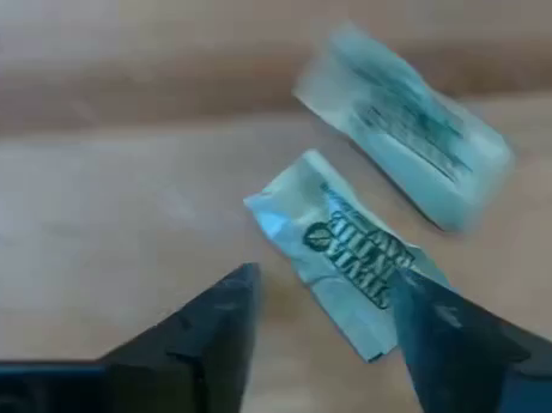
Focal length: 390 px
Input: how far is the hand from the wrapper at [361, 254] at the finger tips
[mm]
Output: 13 mm.
